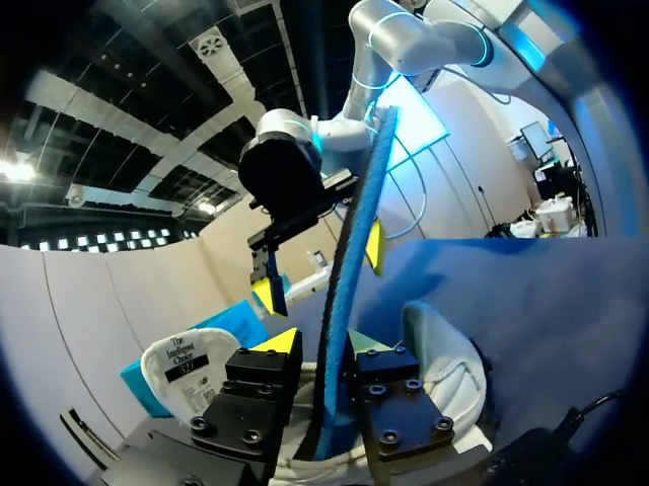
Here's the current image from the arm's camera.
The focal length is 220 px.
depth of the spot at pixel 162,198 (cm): 511
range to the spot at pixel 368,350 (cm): 9
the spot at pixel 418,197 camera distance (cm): 193
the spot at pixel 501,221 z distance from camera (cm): 179
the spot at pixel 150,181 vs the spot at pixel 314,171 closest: spot at pixel 314,171
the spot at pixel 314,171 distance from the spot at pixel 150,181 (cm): 634
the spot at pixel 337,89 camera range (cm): 409
